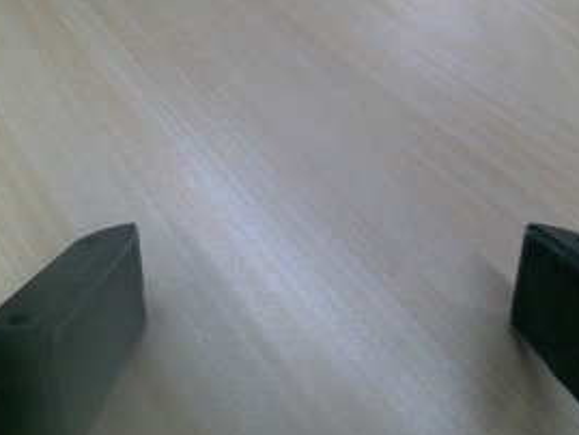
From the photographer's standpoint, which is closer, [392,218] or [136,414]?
[136,414]

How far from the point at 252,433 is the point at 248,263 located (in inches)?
1.44

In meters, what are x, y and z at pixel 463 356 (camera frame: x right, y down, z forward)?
(0.037, 0.029, 0.098)

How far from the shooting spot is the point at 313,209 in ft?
0.38

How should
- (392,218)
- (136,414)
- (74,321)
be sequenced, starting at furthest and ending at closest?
(392,218), (136,414), (74,321)

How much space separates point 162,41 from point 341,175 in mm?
73

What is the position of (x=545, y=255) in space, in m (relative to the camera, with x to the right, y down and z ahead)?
(0.040, 0.006, 0.073)

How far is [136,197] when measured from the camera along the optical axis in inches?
4.65

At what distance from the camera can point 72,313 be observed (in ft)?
0.21

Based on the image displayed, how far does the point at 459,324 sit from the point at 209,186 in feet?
0.22

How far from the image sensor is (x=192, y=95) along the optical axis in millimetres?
135

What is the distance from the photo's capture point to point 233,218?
115 millimetres

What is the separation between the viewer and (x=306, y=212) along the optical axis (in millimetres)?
116

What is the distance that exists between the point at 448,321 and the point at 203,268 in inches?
2.21

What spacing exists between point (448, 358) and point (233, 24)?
117 mm

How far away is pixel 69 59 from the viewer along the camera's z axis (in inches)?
5.62

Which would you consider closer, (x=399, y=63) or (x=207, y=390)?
(x=207, y=390)

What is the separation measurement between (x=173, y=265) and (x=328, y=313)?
0.04 meters

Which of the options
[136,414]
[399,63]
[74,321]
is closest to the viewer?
[74,321]

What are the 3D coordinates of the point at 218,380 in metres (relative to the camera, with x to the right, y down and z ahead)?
(-0.015, 0.034, 0.096)

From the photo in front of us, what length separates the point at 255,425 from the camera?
0.09m

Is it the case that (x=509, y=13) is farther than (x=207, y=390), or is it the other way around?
(x=509, y=13)

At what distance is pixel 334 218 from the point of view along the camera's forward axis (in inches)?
4.52
